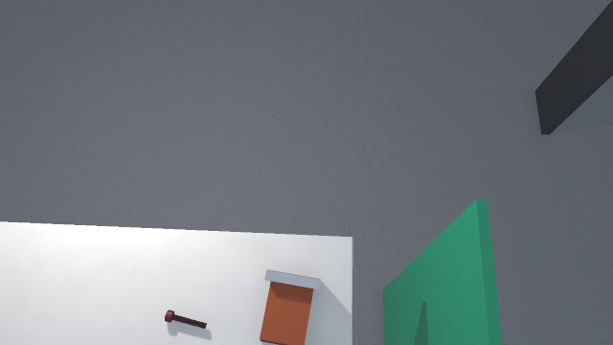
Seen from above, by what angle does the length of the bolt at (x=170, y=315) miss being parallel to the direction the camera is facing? 80°.
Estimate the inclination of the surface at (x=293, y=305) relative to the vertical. 90°.
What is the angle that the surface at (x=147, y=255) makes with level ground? 0°.
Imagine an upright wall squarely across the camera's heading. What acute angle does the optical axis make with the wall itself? 22°.
